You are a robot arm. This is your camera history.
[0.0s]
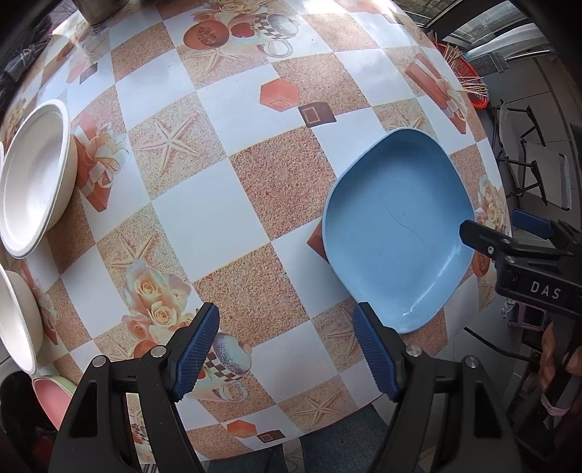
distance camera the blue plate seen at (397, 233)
~16.2 cm
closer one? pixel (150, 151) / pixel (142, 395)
pixel (142, 395)
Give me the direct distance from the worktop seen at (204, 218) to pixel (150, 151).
~6.7 cm
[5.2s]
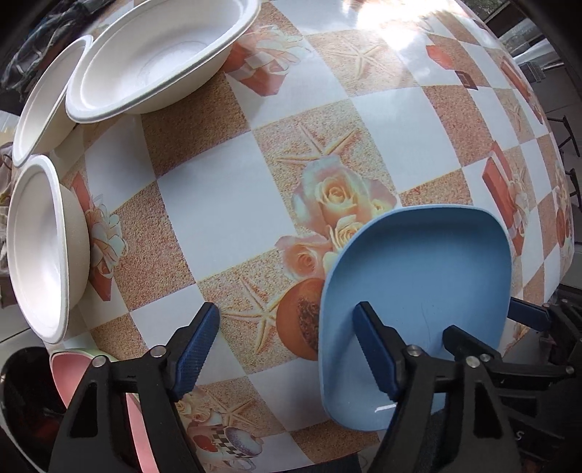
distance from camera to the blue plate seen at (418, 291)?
~12.1 cm
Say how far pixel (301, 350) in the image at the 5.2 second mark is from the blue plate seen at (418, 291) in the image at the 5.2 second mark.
~8.3 cm
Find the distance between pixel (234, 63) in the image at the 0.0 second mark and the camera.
~12.7 cm
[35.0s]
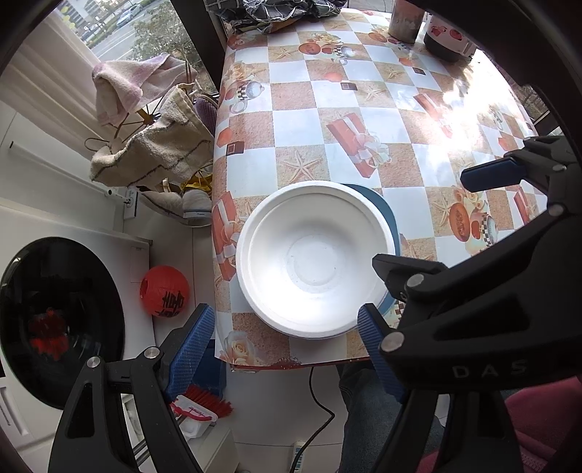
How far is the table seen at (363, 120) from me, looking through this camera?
~25.3 cm
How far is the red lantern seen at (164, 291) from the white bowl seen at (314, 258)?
~60.1 cm
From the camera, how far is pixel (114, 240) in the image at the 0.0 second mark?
~13.0 cm
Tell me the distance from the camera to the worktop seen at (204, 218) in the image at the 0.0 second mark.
~14.0 cm
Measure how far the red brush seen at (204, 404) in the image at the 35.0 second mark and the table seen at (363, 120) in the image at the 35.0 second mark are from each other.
~85.1 cm
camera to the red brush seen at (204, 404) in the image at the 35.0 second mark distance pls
~57.6 cm
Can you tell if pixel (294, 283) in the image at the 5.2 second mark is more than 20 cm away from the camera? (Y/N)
N
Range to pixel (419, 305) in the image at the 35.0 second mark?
~6.3 cm
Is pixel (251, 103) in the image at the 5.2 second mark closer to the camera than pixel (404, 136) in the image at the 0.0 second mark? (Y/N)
Y
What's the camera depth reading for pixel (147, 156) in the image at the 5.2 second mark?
~11.8 cm
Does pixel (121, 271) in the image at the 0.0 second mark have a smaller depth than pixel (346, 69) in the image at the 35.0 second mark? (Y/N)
Y
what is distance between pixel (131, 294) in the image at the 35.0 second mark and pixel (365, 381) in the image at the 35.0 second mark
~75.6 cm
